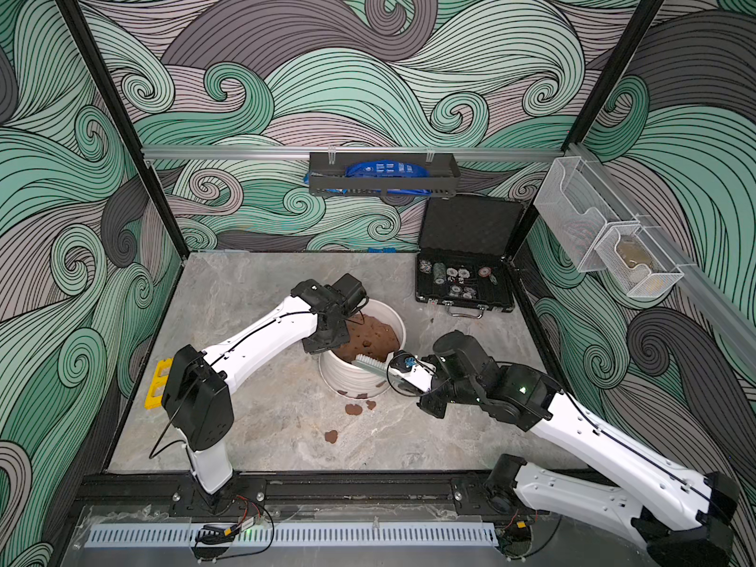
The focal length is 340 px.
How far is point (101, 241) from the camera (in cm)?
82.9
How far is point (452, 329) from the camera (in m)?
1.034
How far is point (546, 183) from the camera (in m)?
0.936
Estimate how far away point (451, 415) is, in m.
0.861
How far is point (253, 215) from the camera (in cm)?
116.6
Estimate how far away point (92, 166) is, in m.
0.803
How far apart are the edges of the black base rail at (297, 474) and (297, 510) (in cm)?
6.8
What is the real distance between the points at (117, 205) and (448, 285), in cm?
98.8
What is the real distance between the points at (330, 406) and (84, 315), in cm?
61.6
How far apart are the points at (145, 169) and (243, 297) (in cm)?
46.8
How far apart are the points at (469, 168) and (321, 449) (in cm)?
88.1
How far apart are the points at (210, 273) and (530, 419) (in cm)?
100.8
